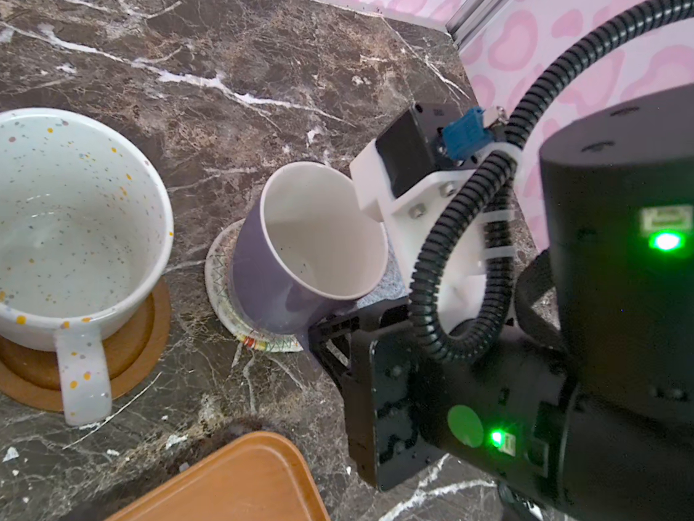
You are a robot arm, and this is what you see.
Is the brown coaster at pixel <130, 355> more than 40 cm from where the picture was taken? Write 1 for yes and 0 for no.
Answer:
0
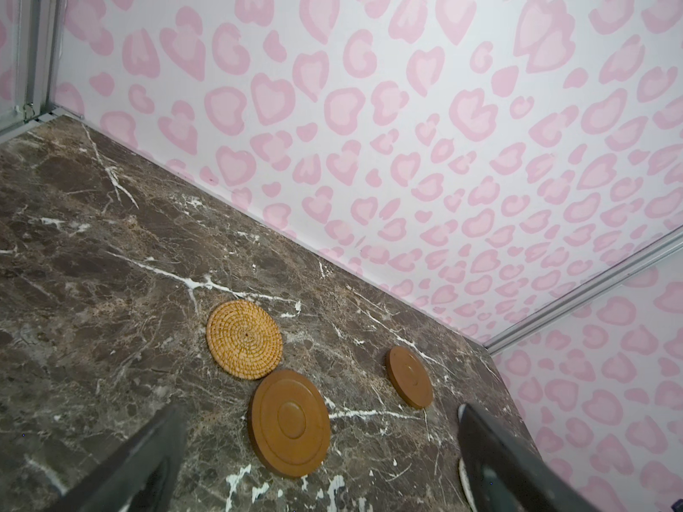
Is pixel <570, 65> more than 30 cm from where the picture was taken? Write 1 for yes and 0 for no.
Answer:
1
